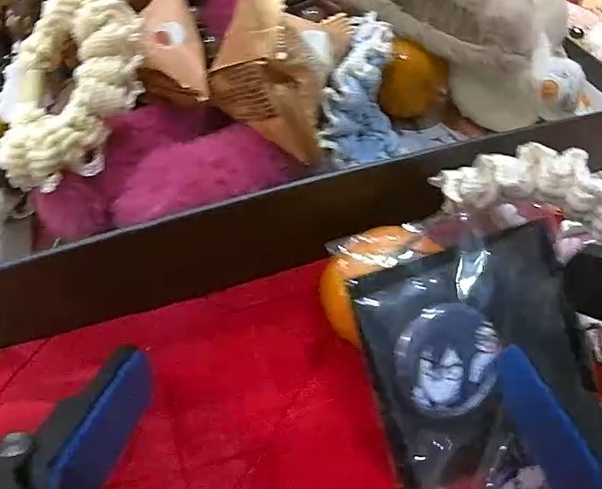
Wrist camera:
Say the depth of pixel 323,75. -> 5.3 inches
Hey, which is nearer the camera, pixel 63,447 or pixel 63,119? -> pixel 63,447
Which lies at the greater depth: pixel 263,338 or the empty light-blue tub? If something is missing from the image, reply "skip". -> skip
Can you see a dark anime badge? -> yes
